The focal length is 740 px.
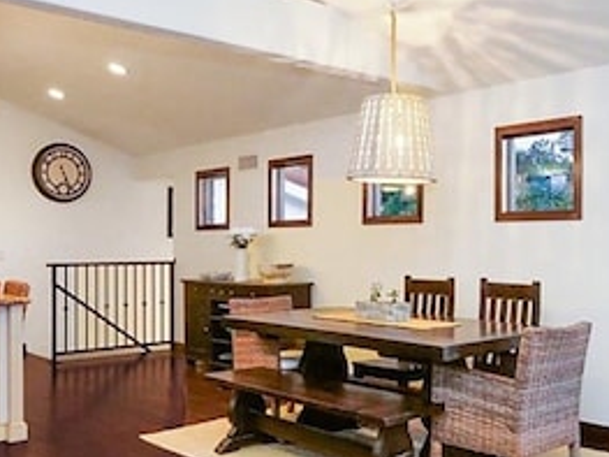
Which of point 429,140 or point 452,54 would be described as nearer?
point 429,140

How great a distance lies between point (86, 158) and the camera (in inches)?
387

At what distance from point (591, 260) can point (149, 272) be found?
256 inches

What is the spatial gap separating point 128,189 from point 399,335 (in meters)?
7.10

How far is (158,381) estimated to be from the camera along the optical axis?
7164 mm

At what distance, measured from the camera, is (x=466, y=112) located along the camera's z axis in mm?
5574

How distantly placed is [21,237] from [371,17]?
19.8ft

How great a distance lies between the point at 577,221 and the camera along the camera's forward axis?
4841mm

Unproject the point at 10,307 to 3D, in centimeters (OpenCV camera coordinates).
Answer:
(-193, 53, 506)

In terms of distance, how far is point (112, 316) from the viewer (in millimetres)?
9983

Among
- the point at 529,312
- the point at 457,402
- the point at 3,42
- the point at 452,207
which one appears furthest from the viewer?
the point at 3,42

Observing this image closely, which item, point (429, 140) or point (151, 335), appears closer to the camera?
point (429, 140)

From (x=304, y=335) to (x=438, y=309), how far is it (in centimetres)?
139

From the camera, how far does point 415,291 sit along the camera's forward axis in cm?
546

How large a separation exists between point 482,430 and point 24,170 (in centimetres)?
731

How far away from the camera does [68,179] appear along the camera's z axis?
31.7 feet

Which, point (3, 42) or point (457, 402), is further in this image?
point (3, 42)

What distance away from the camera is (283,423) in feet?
14.8

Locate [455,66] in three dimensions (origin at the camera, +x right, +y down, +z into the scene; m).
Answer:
(1.08, -1.15, 5.23)

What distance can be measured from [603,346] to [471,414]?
4.92ft

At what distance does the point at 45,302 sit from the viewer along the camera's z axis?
31.3ft

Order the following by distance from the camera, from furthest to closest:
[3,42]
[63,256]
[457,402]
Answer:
[63,256], [3,42], [457,402]

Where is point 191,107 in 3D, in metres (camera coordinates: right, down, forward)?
(-1.12, -1.21, 7.61)
